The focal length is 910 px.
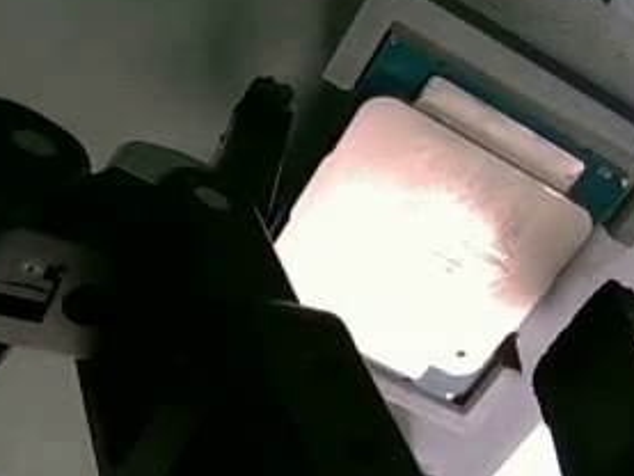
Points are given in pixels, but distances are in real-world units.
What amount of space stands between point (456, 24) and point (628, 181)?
3.8 centimetres

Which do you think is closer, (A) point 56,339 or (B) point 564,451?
(A) point 56,339

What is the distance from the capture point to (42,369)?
18.2 centimetres

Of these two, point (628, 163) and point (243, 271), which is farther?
point (628, 163)

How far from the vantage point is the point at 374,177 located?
14.1 centimetres

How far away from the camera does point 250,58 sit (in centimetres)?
14.8

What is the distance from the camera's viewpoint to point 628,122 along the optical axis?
13.8 cm

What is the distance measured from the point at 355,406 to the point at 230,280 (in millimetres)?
22

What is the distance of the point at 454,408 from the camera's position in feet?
0.54

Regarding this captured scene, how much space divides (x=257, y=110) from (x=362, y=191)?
0.81 inches

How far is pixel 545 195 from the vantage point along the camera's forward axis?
0.460 ft

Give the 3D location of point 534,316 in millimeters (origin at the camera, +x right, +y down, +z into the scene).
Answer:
(40, 15, 167)

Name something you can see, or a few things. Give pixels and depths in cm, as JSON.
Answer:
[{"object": "cpu", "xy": [431, 236], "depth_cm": 14.5}]

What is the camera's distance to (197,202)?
11.0 cm

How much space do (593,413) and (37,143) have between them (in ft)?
0.28

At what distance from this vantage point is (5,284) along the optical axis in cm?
10.0

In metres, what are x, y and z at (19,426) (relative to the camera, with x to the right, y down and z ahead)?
(-0.062, 0.039, 0.190)

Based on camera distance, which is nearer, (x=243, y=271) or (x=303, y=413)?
(x=303, y=413)
